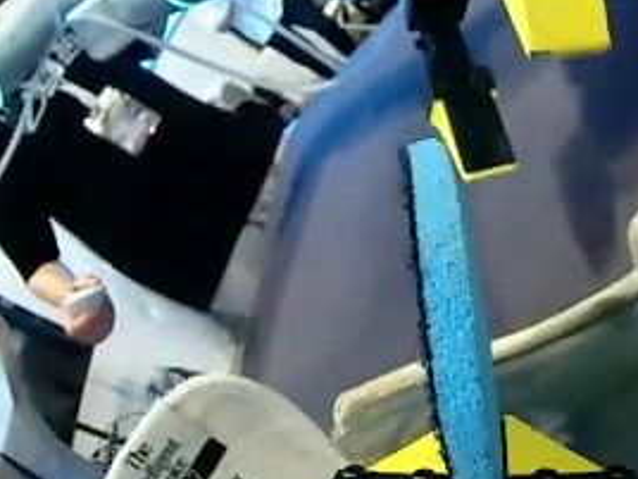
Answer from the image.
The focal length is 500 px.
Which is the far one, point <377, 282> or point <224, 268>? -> Point <224, 268>
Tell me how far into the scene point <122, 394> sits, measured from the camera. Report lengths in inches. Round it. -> ~106 inches
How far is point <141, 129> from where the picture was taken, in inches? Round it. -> ~33 inches
